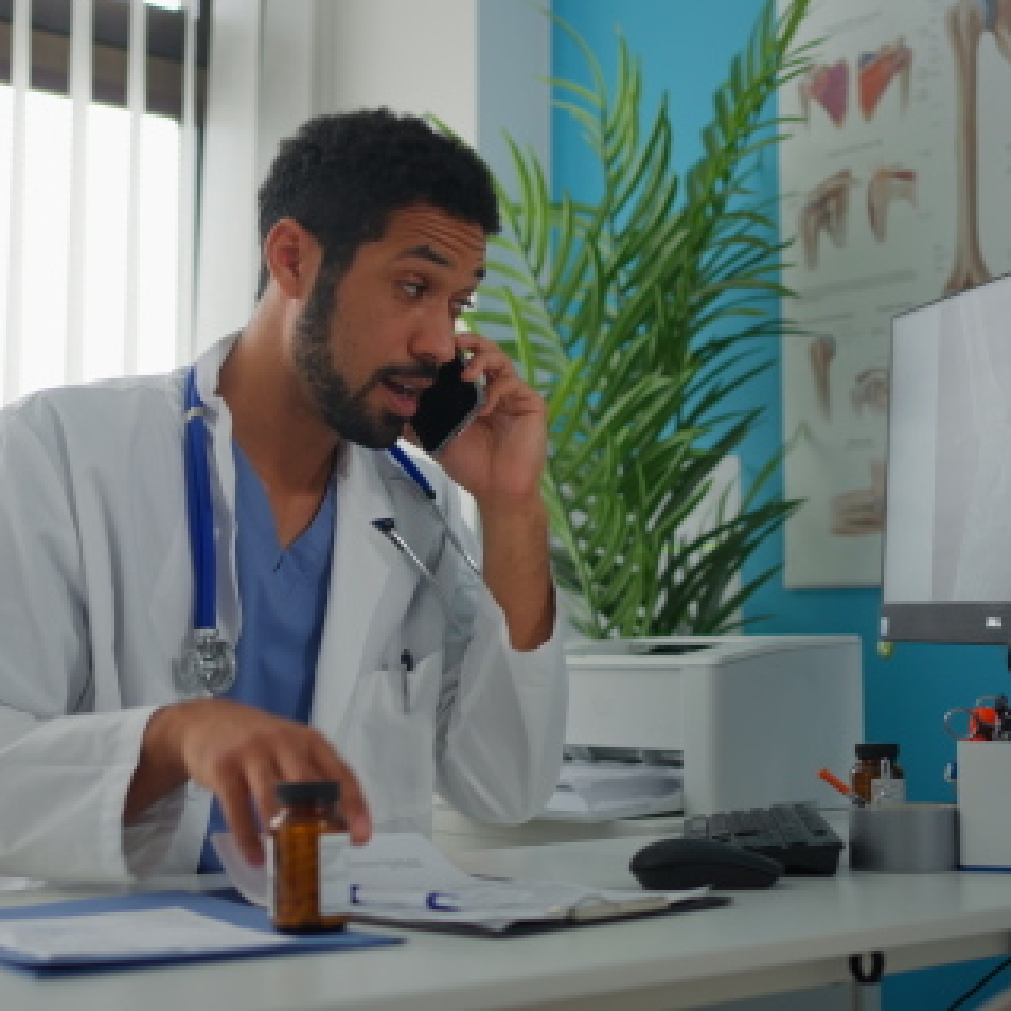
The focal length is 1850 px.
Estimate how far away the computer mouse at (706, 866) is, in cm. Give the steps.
Endpoints: (629, 865), (781, 866)
Physical size ≈ 11.7 cm
Size in pixels = sqrt((781 - 629)^2 + (866 - 865)^2) = 152 px
Depth = focal length * physical size / size in pixels = 1850 * 11.7 / 152 = 142.4 cm
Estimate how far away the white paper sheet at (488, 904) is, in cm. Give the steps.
Endpoints: (218, 858), (720, 904)
Physical size ≈ 35.6 cm
Size in pixels = sqrt((720 - 218)^2 + (904 - 858)^2) = 504 px
Depth = focal length * physical size / size in pixels = 1850 * 35.6 / 504 = 130.7 cm
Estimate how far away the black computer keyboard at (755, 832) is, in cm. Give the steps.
Endpoints: (684, 835), (839, 836)
Physical size ≈ 13.2 cm
Size in pixels = sqrt((839 - 684)^2 + (836 - 835)^2) = 155 px
Depth = focal length * physical size / size in pixels = 1850 * 13.2 / 155 = 157.5 cm
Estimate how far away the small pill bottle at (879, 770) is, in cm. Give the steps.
Endpoints: (866, 742), (866, 804)
Physical size ≈ 5.7 cm
Size in pixels = 804 - 742 = 62 px
Depth = focal length * physical size / size in pixels = 1850 * 5.7 / 62 = 170.1 cm
